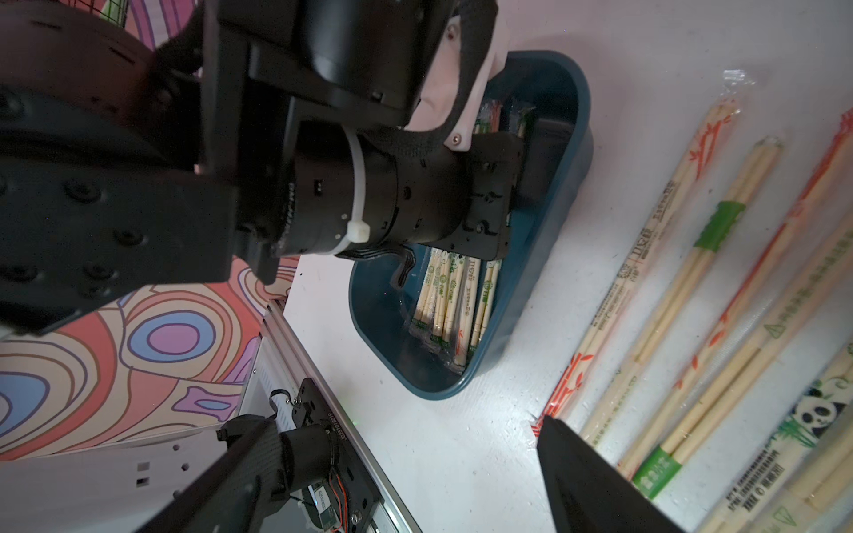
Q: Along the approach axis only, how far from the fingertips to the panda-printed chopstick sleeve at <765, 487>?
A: 0.026 m
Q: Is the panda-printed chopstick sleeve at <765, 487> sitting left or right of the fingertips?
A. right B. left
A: A.
